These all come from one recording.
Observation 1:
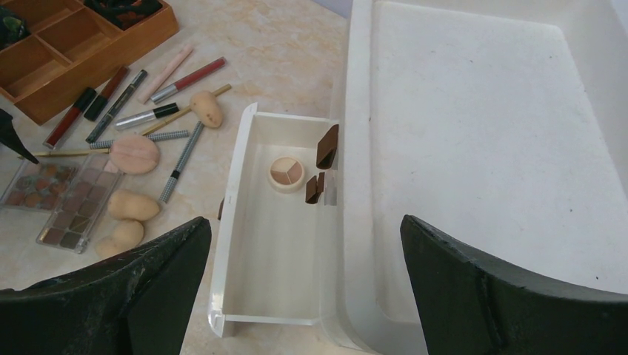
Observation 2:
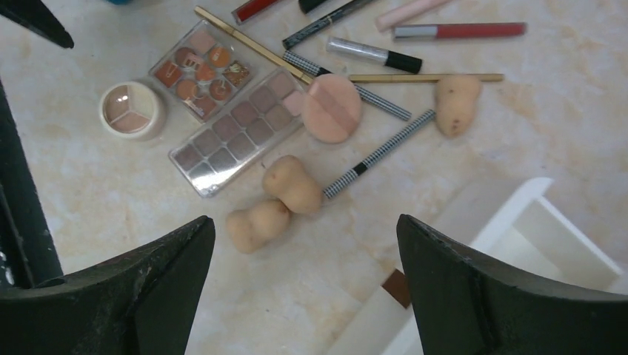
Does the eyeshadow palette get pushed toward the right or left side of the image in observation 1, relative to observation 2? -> Left
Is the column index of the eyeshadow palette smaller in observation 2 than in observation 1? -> No
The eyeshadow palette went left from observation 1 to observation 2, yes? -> No
